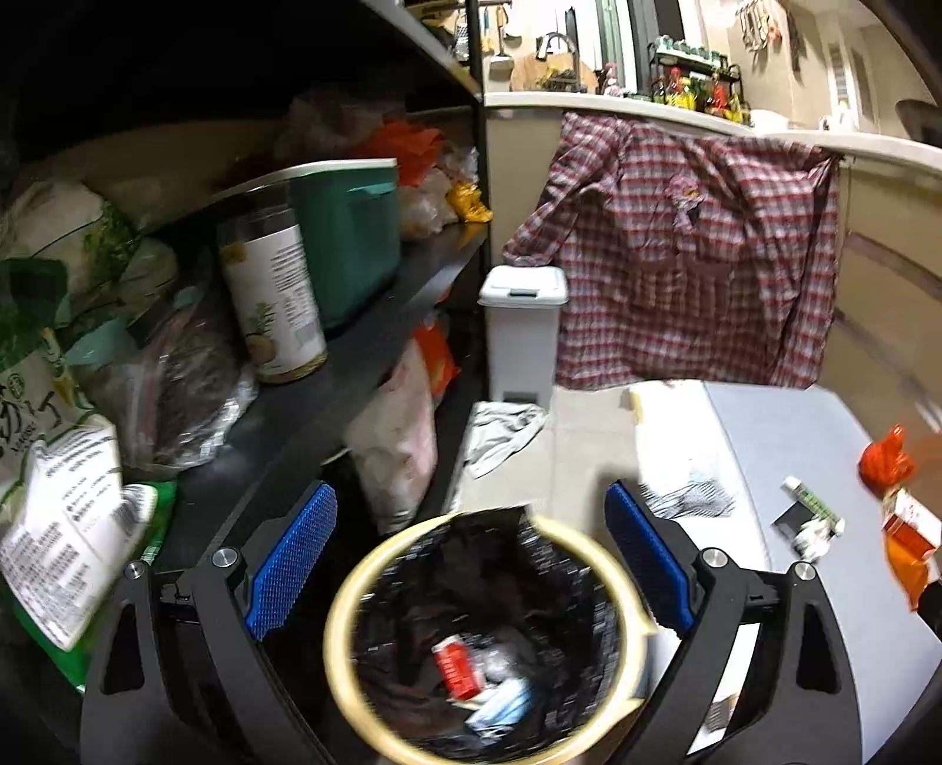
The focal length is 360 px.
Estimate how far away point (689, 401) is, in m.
0.457
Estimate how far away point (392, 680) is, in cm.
29.9
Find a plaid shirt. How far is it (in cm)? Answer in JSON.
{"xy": [695, 253], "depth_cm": 75.8}
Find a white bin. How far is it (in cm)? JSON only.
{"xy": [521, 301], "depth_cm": 74.8}
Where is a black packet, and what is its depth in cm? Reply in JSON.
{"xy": [482, 577], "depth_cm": 35.6}
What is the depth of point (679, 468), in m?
0.354
